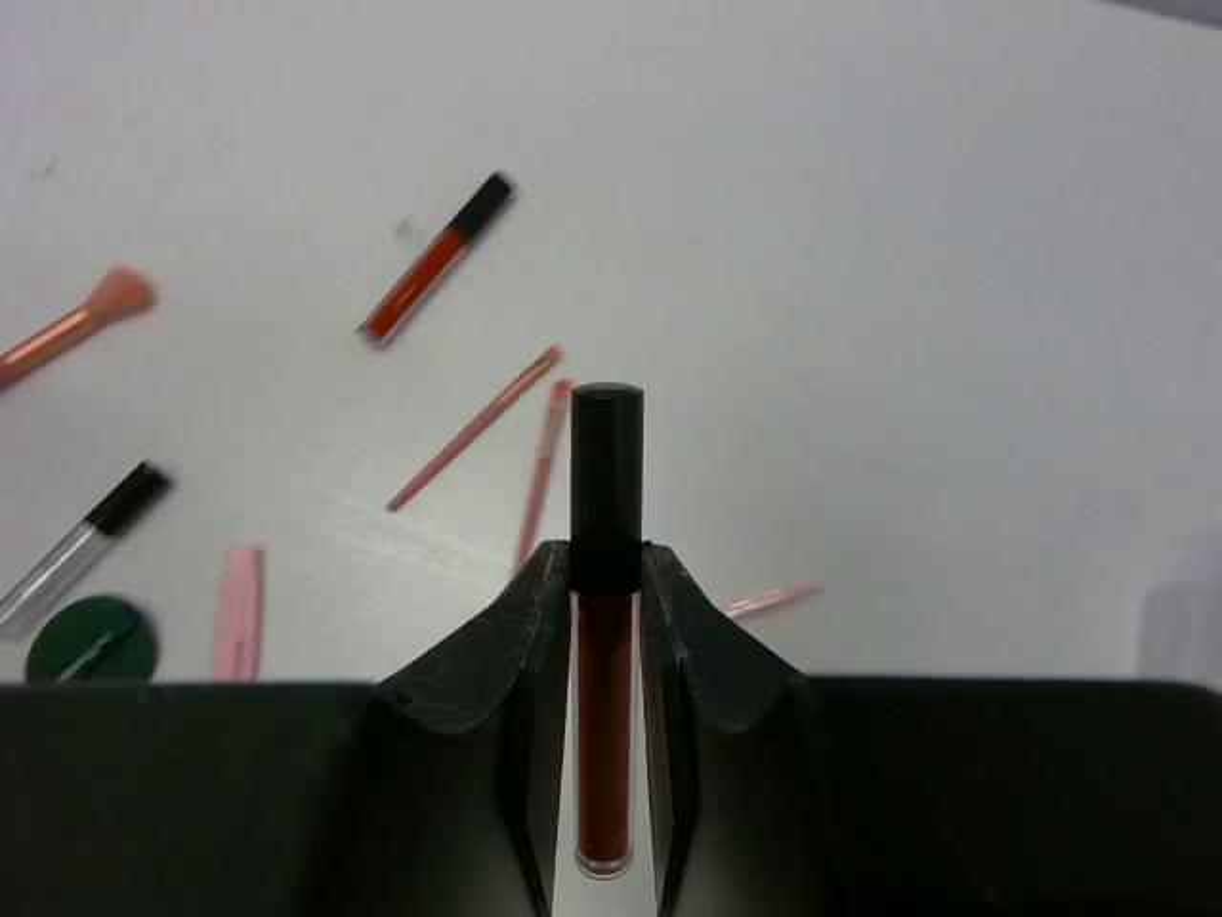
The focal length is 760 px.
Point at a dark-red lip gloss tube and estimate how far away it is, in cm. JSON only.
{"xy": [608, 411], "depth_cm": 13.8}
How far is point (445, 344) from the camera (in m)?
0.347
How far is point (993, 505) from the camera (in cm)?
32.2
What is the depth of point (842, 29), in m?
0.399
